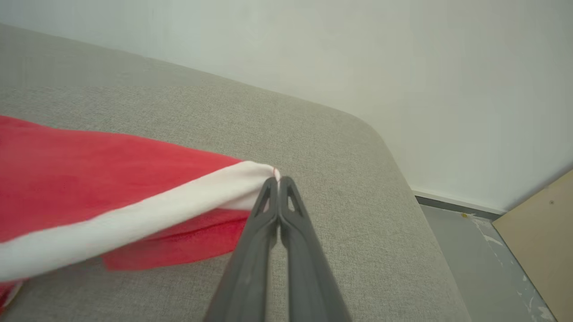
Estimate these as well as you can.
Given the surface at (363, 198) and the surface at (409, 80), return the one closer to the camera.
surface at (363, 198)
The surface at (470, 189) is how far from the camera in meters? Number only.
0.766
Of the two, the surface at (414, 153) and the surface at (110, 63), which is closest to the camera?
surface at (110, 63)
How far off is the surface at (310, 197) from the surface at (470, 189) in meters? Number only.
0.826
